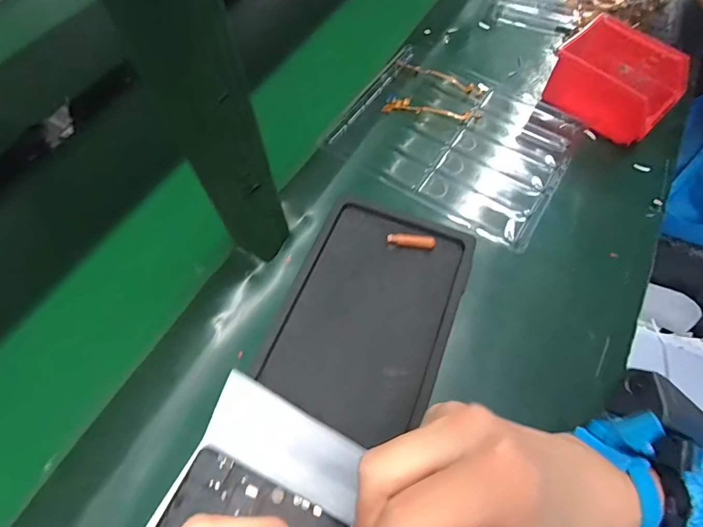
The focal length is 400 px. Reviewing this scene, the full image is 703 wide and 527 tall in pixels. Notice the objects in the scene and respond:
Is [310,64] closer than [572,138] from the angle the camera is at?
No

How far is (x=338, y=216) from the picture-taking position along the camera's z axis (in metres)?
0.433

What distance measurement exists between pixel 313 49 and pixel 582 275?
475 mm

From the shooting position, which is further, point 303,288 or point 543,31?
point 543,31

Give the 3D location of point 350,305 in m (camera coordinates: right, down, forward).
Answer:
(-0.001, 0.042, 0.394)

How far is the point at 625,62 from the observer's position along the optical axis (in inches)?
20.45

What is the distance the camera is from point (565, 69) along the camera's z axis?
0.497 metres

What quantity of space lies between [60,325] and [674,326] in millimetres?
897

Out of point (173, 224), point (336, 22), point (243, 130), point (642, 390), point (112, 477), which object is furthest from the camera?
point (336, 22)

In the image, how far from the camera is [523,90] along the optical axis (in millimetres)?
541

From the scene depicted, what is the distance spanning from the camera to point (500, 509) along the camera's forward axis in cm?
15.5

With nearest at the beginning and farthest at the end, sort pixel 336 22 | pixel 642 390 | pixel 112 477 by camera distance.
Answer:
pixel 642 390 → pixel 112 477 → pixel 336 22

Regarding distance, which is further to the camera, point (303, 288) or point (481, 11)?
point (481, 11)

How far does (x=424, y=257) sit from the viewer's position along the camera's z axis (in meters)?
0.415

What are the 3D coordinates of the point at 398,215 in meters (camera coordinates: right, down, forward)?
(0.053, -0.054, 0.446)

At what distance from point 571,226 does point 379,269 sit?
0.728 feet

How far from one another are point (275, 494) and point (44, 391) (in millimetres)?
237

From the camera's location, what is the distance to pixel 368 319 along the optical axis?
1.271 feet

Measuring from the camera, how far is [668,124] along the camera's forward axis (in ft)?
1.650

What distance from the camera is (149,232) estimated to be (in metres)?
0.458

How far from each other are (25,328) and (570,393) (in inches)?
20.40

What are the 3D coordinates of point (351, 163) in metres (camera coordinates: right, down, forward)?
(0.000, -0.120, 0.478)

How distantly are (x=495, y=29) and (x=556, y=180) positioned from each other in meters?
0.280
